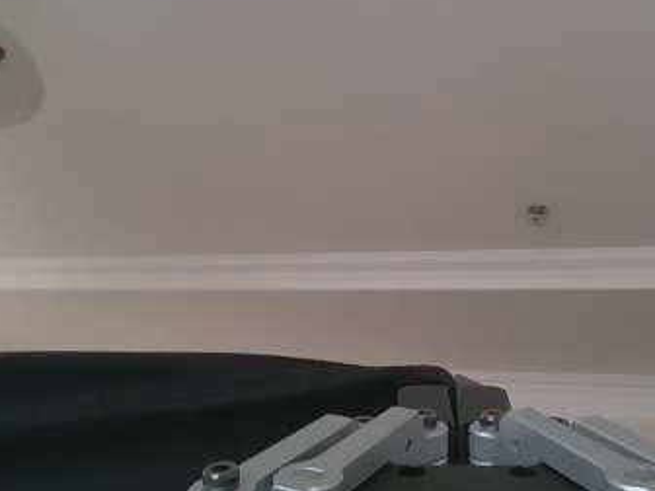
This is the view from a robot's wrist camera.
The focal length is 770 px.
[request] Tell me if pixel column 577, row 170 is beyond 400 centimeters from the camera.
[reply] Nope
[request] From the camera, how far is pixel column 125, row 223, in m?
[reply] Around 3.154 meters.
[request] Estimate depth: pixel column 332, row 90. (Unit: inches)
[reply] Maybe 86.1 inches.
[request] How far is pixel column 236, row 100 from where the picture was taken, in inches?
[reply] 90.8 inches.
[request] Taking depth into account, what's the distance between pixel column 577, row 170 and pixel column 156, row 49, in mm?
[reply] It's about 1295 millimeters.
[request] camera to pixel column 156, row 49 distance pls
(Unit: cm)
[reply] That's 217.0 centimeters.
